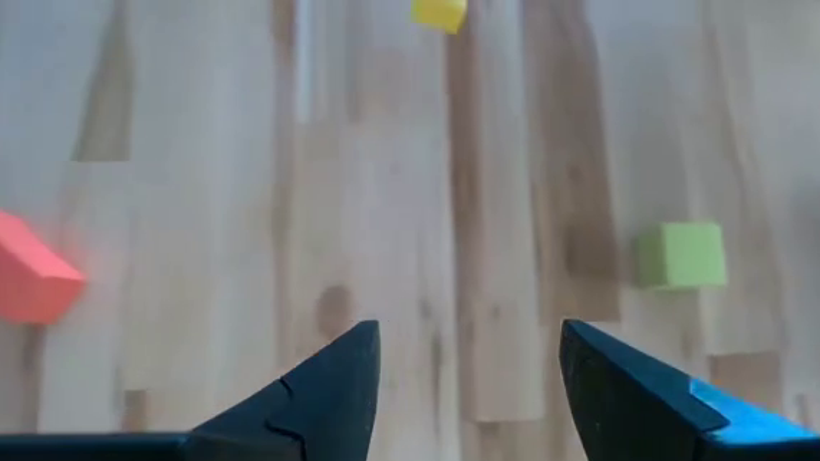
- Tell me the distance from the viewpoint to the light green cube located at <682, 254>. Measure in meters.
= 0.223
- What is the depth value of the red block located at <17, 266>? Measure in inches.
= 8.8
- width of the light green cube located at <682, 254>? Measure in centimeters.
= 4.4
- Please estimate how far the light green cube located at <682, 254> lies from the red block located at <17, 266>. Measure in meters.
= 0.322
